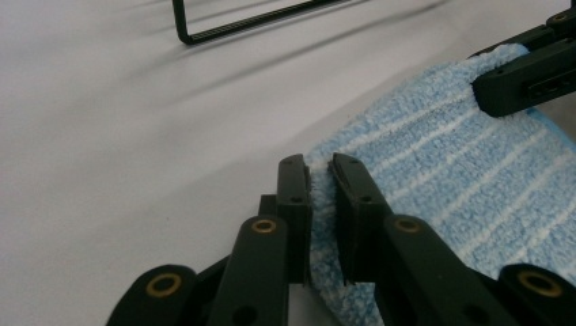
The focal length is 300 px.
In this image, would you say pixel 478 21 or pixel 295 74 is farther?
pixel 478 21

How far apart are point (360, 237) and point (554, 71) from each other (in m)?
0.118

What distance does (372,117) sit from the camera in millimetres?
111

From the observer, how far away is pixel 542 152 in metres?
0.113

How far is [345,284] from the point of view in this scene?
8.3 cm

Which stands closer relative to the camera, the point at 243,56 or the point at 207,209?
the point at 207,209

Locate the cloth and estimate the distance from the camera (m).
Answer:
(463, 178), 0.098 m

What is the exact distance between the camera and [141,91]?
0.404 feet

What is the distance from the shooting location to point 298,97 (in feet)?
0.464

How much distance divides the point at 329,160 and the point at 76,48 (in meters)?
0.118

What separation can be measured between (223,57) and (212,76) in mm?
13

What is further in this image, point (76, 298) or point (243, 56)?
point (243, 56)

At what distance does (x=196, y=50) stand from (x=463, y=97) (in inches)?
4.85

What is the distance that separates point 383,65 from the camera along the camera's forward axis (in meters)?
0.166

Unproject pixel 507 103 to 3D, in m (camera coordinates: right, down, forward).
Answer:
(0.094, -0.026, 0.126)

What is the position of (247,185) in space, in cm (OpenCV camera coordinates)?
(-1.6, 0.9, 11.6)

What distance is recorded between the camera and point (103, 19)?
135 millimetres

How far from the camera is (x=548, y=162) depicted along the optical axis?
0.109 m
